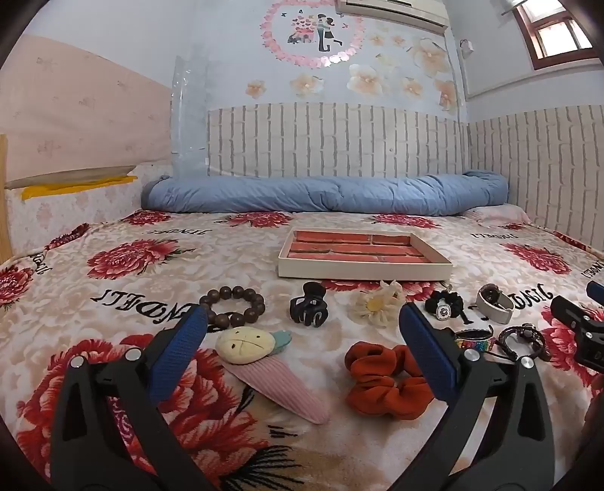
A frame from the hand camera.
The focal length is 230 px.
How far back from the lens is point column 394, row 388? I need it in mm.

141

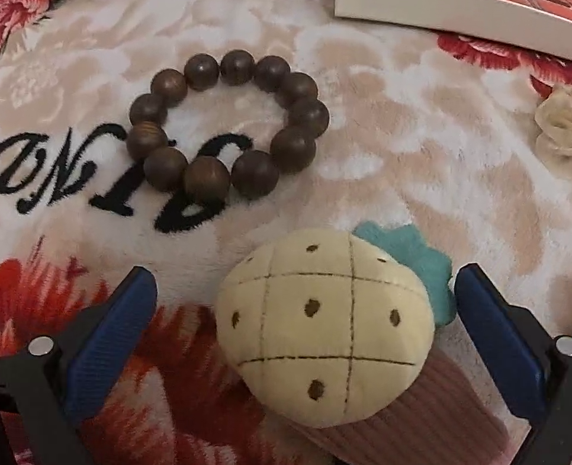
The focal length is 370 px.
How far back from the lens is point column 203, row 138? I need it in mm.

165

